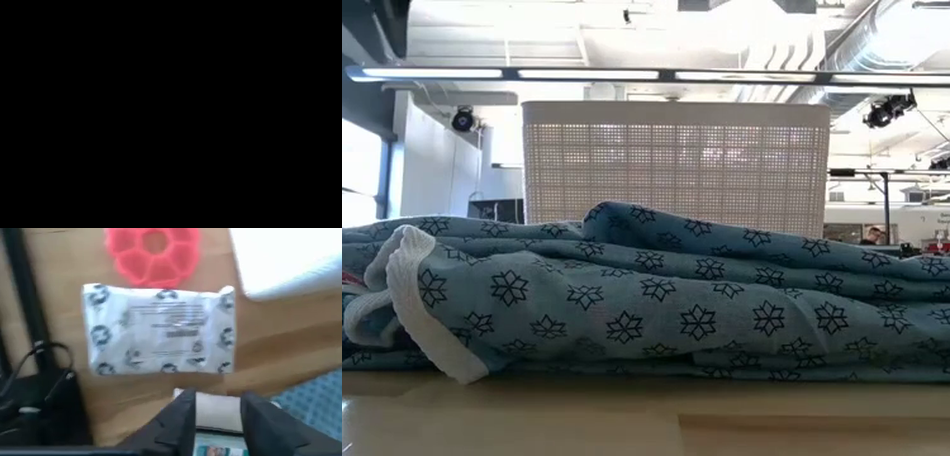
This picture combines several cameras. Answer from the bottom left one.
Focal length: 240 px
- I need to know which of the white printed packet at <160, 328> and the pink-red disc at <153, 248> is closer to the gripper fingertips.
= white printed packet
